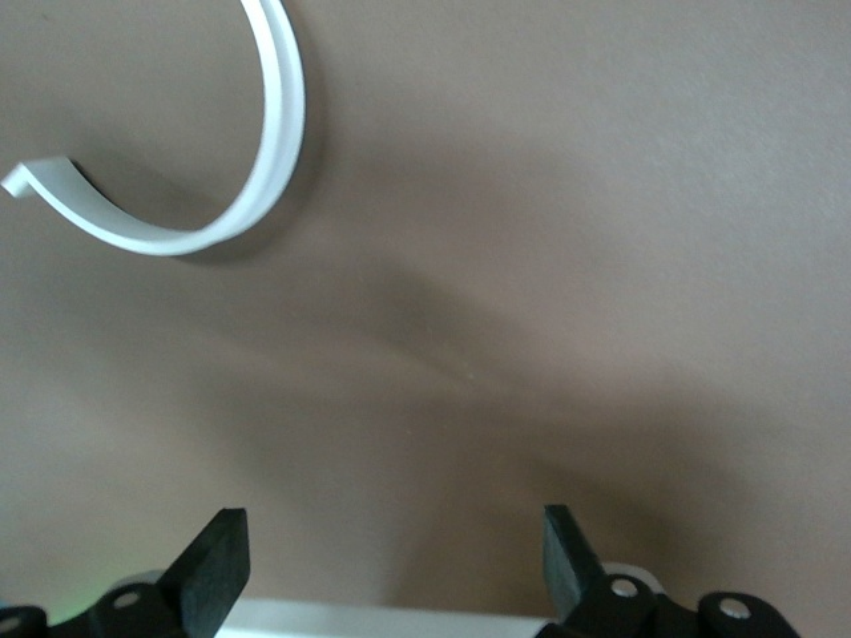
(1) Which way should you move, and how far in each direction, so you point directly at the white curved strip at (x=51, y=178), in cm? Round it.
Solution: left by 19 / up by 13
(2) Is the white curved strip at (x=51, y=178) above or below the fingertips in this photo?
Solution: above
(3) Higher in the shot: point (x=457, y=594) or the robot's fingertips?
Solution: the robot's fingertips
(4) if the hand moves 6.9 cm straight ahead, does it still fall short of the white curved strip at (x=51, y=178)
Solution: yes
